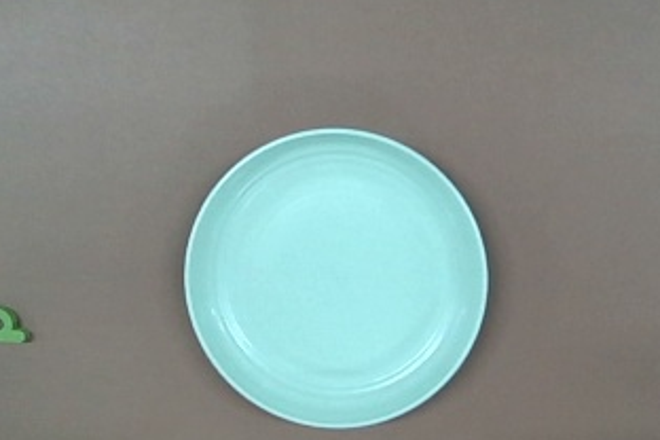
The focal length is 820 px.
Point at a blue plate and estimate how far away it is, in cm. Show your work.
Location: (335, 250)
Opposite edges: (185, 278), (487, 278)
Apparent span = 487 - 185 = 302 px
True span ~ 19.8 cm
Depth = focal length * true span / apparent span = 820 * 19.8 / 302 = 53.8 cm
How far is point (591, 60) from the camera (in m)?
0.53
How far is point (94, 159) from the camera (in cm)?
55.4
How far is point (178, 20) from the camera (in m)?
0.54
